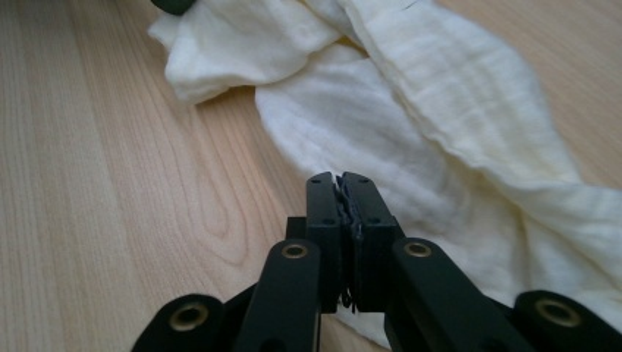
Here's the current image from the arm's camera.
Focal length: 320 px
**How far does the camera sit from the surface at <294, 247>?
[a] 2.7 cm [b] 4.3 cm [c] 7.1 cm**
c

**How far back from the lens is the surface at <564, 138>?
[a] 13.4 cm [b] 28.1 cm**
a

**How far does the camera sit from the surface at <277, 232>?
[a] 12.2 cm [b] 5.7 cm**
a

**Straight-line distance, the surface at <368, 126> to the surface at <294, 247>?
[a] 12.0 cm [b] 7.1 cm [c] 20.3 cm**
b

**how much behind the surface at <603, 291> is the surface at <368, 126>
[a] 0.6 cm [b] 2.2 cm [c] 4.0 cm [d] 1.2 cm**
c

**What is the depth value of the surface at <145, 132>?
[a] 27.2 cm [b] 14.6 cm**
b

